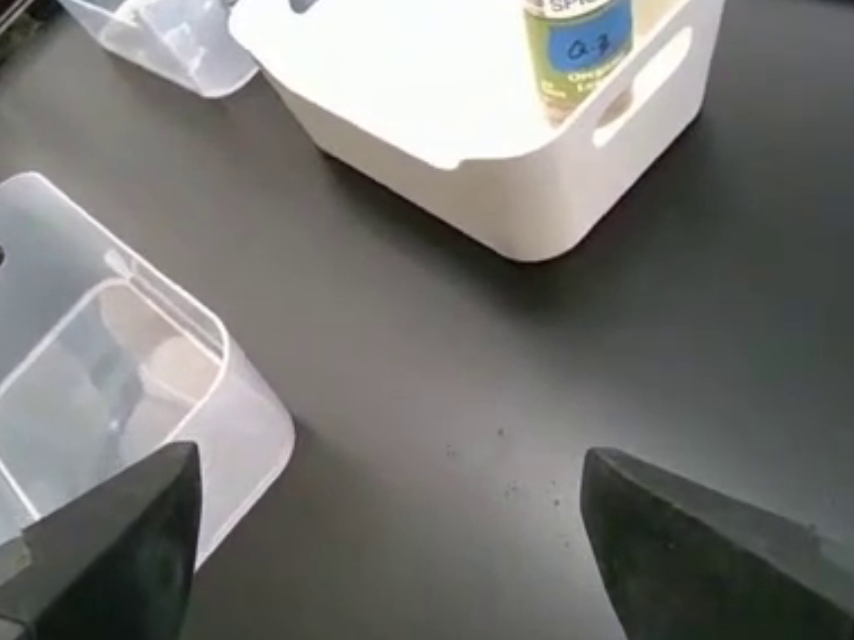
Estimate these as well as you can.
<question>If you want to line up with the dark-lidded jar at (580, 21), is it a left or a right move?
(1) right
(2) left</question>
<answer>1</answer>
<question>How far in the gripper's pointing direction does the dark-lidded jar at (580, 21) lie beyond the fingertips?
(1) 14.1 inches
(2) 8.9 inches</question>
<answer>2</answer>
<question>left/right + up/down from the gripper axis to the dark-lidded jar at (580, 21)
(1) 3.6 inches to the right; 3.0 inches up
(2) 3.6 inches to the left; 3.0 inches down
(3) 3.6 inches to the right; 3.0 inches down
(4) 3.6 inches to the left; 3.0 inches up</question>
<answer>1</answer>
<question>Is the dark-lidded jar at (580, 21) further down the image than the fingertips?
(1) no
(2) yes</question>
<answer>1</answer>
